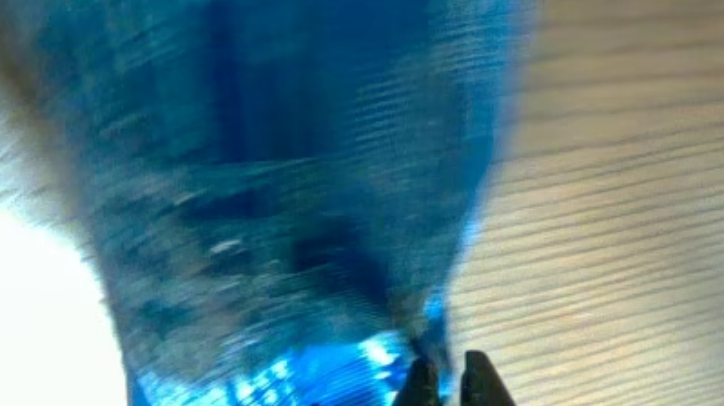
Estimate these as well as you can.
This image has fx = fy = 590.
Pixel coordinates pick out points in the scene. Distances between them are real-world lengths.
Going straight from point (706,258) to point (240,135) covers 11.5 cm.
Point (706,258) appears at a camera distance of 13.6 cm.
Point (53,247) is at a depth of 9.3 cm.
